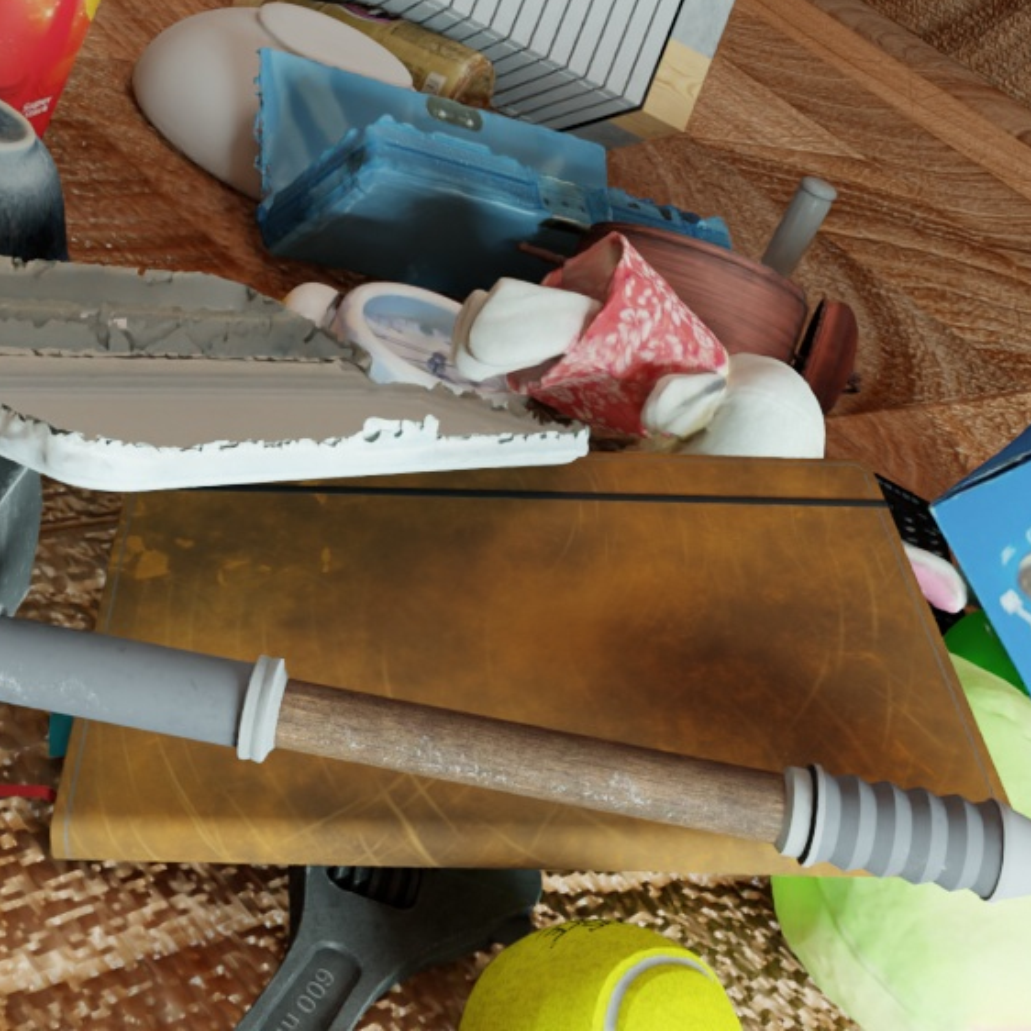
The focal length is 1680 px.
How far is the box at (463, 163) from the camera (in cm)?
80.7
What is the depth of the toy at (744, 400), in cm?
61.9
